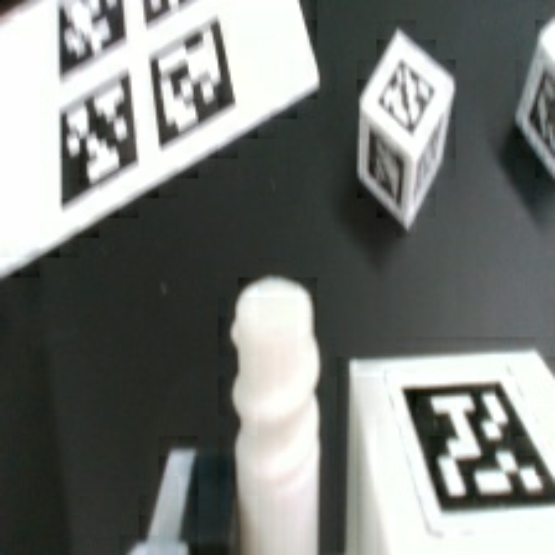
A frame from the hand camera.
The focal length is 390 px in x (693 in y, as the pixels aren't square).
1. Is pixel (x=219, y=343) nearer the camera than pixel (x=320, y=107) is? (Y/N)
Y
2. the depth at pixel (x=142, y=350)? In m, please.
Somewhere near 0.197 m.
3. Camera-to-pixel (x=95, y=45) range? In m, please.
0.271 m, roughly.
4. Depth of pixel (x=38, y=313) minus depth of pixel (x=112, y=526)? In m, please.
0.039 m more distance.
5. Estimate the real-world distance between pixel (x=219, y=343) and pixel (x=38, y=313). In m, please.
It's about 0.103 m.
